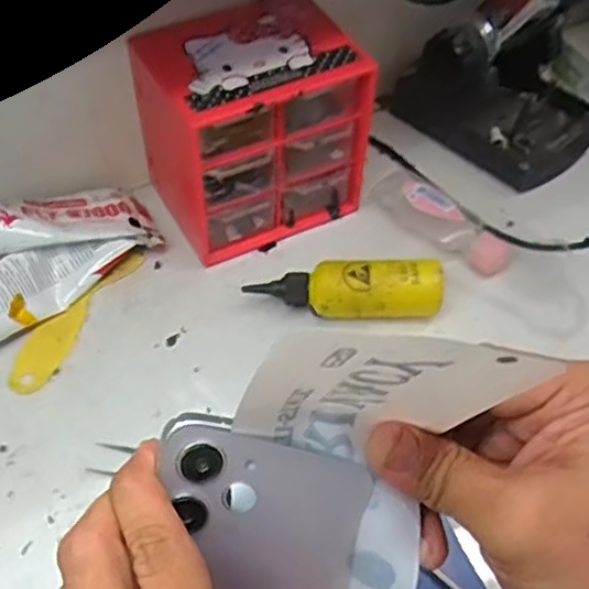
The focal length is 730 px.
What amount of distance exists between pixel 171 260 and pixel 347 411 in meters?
0.282

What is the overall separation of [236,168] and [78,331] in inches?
5.71

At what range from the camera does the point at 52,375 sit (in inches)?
17.39

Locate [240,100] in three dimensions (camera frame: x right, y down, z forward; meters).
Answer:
(-0.031, -0.111, 0.428)

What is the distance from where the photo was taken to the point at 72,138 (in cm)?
54.4

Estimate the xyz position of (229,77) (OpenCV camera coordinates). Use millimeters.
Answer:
(-39, -128, 438)

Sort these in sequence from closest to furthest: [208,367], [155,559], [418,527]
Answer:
[155,559]
[418,527]
[208,367]

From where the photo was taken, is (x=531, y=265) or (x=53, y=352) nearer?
(x=53, y=352)

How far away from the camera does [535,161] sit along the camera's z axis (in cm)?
54.3

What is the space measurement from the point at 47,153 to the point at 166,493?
1.228 feet

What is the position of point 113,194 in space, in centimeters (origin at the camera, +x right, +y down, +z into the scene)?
(-12.7, -7.0, 51.2)

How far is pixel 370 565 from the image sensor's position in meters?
0.268

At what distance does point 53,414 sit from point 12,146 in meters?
0.226

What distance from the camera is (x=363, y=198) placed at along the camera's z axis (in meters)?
0.531

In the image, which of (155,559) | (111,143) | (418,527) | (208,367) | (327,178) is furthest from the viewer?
(111,143)

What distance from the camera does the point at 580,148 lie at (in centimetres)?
56.1

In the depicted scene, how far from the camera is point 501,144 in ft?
1.837

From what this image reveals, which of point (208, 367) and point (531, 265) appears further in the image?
point (531, 265)

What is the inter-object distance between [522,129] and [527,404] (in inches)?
14.24

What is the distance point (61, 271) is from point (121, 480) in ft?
0.869

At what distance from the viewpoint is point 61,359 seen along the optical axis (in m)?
0.450

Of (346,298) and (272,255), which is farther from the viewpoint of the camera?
(272,255)

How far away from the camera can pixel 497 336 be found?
47.7 centimetres
